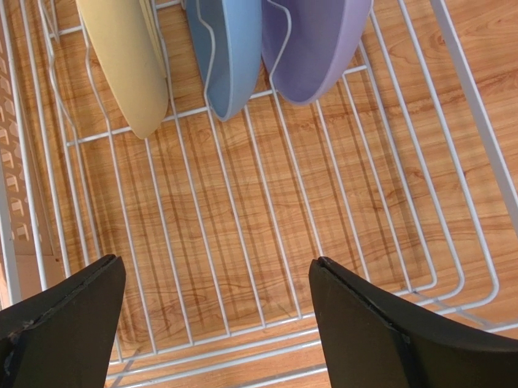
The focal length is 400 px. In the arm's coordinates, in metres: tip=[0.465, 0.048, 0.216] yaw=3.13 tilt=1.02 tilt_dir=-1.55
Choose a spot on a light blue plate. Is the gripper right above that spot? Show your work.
Light blue plate: pixel (243, 34)
Where the gripper would land: (231, 270)
Gap right in the picture ≈ 0.014 m
Gap up in the picture ≈ 0.122 m
Picture right, in the arm's axes = (cos(yaw), sin(yaw)) = (cos(3.13), sin(3.13)) = (-1.000, 0.012)
Picture up, in the arm's axes = (-sin(yaw), cos(yaw)) = (-0.012, -1.000)
Move = gap right × picture right + gap up × picture up = 0.014 × (-1.000, 0.012) + 0.122 × (-0.012, -1.000) = (-0.015, -0.122) m
New position = tip + move = (0.465, 0.048) + (-0.015, -0.122) = (0.450, -0.074) m
Length of the move = √((-0.015)² + (-0.122)²) = 0.123 m
Lined up (within 0.02 m)? 0.123 ≥ 0.02, so no
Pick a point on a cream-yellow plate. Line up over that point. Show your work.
Cream-yellow plate: pixel (118, 19)
Where the gripper would land: (231, 270)
Gap right in the picture ≈ -0.049 m
Gap up in the picture ≈ 0.124 m
Picture right, in the arm's axes = (cos(yaw), sin(yaw)) = (cos(3.13), sin(3.13)) = (-1.000, 0.012)
Picture up, in the arm's axes = (-sin(yaw), cos(yaw)) = (-0.012, -1.000)
Move = gap right × picture right + gap up × picture up = -0.049 × (-1.000, 0.012) + 0.124 × (-0.012, -1.000) = (0.048, -0.125) m
New position = tip + move = (0.465, 0.048) + (0.048, -0.125) = (0.513, -0.077) m
Length of the move = √(0.048² + (-0.125)²) = 0.134 m
Lined up before moving (within 0.02 m)? 0.134 ≥ 0.02, so no
